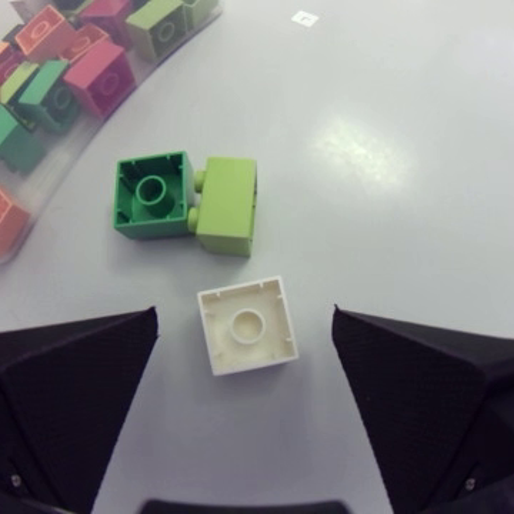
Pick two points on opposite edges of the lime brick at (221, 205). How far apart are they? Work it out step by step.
Physical size ≈ 2.1 cm
Edges: (197, 204), (254, 207)
Apparent size = √((254 − 197)² + (207 − 204)²) = 57 px
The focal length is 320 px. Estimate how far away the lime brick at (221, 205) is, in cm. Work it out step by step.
Distance from the camera = focal length × physical size ÷ apparent size = 320 × 2.1 ÷ 57 = 11.8 cm
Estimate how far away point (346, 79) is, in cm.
16.9
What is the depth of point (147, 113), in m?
0.167
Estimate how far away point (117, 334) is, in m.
0.080
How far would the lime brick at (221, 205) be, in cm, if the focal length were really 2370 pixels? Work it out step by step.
Distance from the camera = focal length × physical size ÷ apparent size = 2370 × 2.1 ÷ 57 = 87.3 cm
